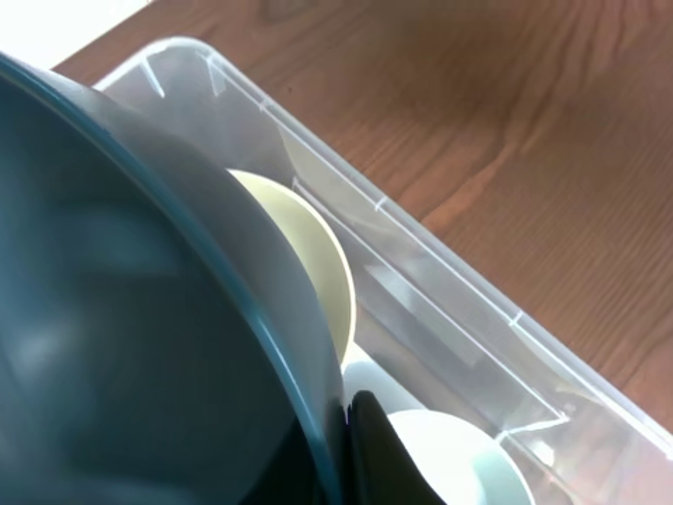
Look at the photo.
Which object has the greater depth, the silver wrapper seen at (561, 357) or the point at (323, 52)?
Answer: This photo doesn't show any silver wrapper.
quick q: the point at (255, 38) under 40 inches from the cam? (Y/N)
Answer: Y.
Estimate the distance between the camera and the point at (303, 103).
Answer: Measured from the camera, the point at (303, 103) is 15.5 inches away.
